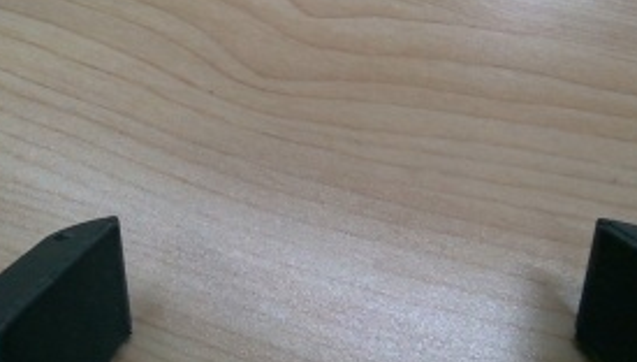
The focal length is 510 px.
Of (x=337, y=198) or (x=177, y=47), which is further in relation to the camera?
(x=177, y=47)

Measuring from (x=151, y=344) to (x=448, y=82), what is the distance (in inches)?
3.66

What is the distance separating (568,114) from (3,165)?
0.444ft

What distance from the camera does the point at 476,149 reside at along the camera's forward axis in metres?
0.12

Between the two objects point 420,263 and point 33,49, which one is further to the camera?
point 33,49

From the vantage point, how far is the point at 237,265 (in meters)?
0.10

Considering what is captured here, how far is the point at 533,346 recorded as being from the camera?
96 millimetres

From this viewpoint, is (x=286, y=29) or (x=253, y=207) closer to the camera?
(x=253, y=207)

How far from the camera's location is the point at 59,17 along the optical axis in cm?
14.0

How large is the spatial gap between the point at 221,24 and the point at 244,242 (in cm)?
6.6

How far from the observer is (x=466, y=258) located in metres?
0.10

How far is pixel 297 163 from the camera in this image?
0.382 feet

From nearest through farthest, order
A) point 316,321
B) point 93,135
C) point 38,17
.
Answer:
point 316,321
point 93,135
point 38,17

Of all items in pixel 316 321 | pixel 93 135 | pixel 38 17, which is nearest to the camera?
pixel 316 321

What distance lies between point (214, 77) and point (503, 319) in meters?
0.09

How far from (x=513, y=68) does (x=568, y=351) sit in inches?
2.83

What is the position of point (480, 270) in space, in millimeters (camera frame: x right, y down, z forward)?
(34, 19, 104)

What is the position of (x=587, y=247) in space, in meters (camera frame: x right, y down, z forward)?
(0.057, 0.014, 0.108)

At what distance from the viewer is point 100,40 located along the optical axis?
136mm

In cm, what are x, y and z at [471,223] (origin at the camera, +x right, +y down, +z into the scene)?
(3.3, 0.9, 11.0)

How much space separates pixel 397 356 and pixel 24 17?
133 millimetres

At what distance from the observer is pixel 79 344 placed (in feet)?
0.23

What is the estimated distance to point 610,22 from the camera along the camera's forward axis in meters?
0.14
